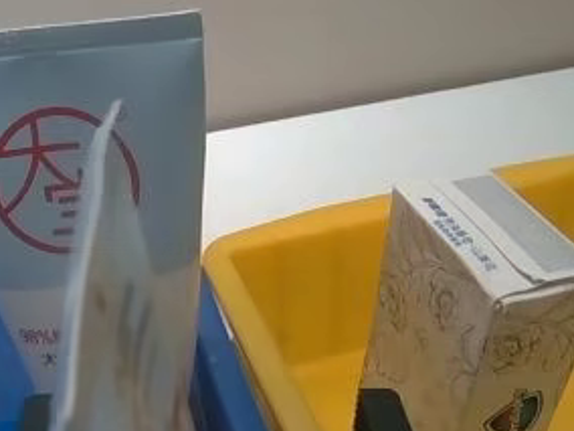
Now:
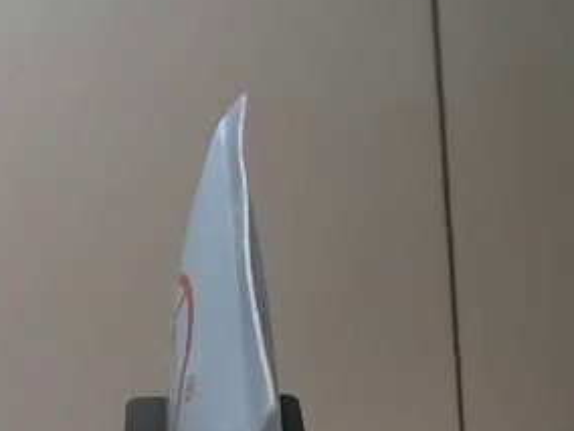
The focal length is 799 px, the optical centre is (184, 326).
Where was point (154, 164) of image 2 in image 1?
out of view
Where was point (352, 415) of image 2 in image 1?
out of view
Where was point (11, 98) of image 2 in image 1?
out of view
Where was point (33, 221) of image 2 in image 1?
out of view
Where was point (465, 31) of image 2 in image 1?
out of view
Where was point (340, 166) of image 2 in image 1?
out of view
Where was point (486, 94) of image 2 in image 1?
out of view
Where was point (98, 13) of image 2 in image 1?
out of view
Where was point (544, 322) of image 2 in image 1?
out of view
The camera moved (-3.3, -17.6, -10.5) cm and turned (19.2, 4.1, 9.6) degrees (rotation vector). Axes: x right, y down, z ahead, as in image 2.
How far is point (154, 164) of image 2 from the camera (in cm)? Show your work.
Match in image 1: out of view, so can't triangulate
Depth by eye ~ 48.7 cm
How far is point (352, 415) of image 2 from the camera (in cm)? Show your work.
Match in image 1: out of view, so can't triangulate
Depth by eye ~ 62.0 cm
